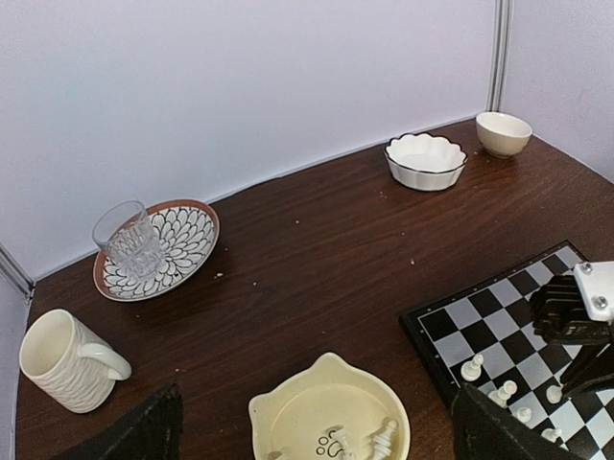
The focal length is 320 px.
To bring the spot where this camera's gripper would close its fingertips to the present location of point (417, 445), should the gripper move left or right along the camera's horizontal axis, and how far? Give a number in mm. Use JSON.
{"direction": "right", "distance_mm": 89}

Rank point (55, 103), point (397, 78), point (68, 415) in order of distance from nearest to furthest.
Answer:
point (68, 415) < point (55, 103) < point (397, 78)

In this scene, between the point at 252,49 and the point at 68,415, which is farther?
the point at 252,49

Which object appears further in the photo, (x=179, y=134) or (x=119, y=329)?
(x=179, y=134)

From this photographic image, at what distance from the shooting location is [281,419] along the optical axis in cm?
26.2

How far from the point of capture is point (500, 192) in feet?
1.570

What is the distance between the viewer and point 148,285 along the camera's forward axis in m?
0.405

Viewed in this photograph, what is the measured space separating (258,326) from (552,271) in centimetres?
36.7

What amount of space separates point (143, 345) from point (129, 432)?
1.108 ft

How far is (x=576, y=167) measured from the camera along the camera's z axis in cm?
51.8

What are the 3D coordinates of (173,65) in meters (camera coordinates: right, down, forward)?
(-0.215, -0.262, 0.406)

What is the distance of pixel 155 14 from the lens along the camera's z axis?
0.347m

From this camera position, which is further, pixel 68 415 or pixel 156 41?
pixel 156 41

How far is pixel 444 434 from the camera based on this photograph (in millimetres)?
240

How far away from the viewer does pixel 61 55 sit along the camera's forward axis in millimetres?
311

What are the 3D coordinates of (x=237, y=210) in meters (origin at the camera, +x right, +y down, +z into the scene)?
(-0.130, -0.048, 0.520)

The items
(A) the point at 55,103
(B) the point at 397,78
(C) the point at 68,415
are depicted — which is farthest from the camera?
(B) the point at 397,78

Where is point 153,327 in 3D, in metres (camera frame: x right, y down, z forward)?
(-0.205, 0.111, 0.364)

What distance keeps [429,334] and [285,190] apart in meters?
0.347

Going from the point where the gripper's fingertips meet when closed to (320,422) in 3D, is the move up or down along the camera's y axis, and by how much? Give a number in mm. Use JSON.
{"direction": "down", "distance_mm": 110}

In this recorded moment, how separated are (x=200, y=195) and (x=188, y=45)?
0.264m

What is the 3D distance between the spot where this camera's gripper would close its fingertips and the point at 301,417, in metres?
0.201

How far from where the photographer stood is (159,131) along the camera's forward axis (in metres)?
0.456

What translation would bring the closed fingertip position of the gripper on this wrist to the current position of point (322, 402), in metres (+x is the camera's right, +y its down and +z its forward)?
(0.005, 0.097, 0.178)

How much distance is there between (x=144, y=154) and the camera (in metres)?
0.465

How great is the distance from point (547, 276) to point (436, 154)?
307 millimetres

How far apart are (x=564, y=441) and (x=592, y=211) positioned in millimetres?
413
